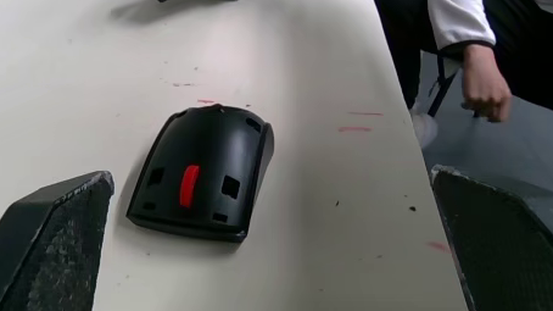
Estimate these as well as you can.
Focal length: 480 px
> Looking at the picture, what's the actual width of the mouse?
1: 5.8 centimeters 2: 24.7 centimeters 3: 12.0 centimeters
1
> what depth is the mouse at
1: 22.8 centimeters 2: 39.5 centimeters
1
